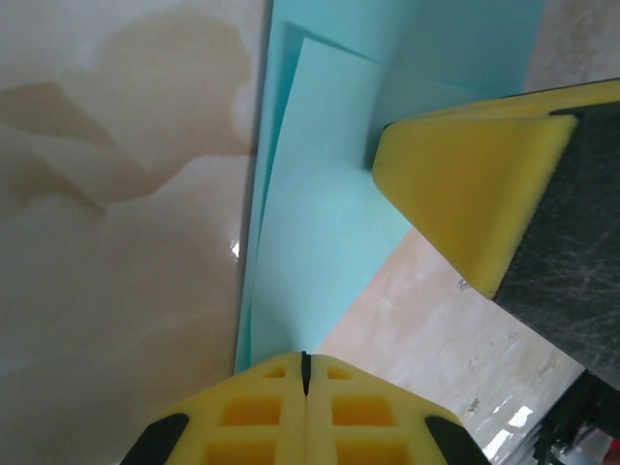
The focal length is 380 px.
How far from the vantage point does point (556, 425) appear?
320 mm

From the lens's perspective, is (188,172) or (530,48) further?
(530,48)

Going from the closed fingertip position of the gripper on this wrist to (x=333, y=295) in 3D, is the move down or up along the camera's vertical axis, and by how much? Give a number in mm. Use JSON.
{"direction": "up", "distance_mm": 18}

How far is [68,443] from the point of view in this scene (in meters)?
0.073

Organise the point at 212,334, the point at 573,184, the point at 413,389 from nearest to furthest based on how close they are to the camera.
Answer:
the point at 573,184 → the point at 212,334 → the point at 413,389

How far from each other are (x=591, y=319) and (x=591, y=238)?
0.015m

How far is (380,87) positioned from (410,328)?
0.278 ft

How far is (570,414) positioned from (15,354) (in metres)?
0.420

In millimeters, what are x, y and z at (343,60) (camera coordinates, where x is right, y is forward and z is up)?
(9, 81, 38)

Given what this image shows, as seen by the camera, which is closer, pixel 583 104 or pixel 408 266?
pixel 583 104

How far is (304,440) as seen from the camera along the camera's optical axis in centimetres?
5.8

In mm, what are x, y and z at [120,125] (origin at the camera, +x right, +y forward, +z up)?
(-29, 61, 18)

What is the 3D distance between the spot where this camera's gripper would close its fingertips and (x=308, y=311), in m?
0.016

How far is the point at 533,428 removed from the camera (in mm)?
305

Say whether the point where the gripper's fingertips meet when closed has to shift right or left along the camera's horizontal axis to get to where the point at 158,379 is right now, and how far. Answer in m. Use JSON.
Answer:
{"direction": "left", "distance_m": 0.032}

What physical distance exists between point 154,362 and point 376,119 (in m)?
0.074

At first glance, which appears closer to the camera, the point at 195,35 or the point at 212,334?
the point at 195,35

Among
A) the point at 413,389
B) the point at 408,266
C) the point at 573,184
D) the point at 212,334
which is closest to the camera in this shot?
the point at 573,184

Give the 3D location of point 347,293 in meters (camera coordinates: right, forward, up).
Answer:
(0.012, 0.108, -0.016)

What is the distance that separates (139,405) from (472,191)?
0.263ft

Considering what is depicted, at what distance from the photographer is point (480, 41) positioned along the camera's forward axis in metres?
0.106

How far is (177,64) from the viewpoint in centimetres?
6.3

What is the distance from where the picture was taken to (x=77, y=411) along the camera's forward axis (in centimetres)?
7.2

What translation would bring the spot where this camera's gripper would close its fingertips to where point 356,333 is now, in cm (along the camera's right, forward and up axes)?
(1.6, 2.4, 0.4)

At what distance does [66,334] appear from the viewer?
6.6 centimetres

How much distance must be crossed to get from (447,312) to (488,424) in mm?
130

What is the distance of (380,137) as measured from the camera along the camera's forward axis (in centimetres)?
9.5
